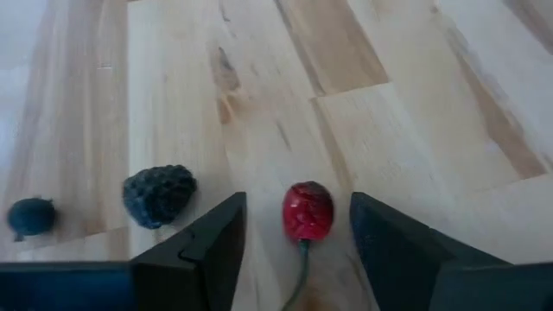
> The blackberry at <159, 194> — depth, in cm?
I'd estimate 10.0 cm.
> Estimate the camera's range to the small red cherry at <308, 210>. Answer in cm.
9.6 cm from the camera.
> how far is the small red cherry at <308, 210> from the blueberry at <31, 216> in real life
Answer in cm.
It's about 10.5 cm.
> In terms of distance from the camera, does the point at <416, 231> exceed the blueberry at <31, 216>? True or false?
false
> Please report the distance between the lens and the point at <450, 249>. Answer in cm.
About 6.4 cm.
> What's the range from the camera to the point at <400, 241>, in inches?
2.8 in, roughly.
